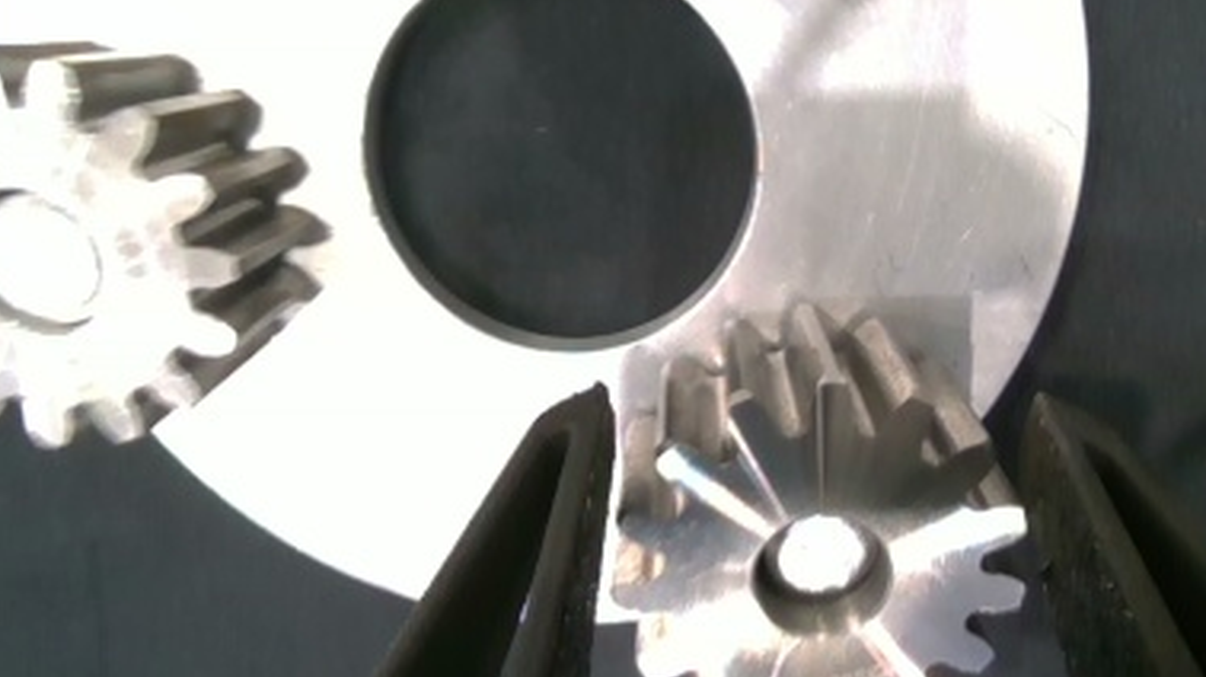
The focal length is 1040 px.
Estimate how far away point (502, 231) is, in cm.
14.3
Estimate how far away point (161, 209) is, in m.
0.107
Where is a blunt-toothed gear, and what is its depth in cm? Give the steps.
Position in the image: (74, 234)
Edges: (63, 46), (63, 442)
Apparent size = 442 - 46 = 396 px
Real size ≈ 4.2 cm
Distance from the camera = focal length * real size / apparent size = 1040 * 4.2 / 396 = 11.0 cm
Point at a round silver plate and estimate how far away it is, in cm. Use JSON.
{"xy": [891, 7], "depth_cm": 13.2}
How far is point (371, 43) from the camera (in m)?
0.126
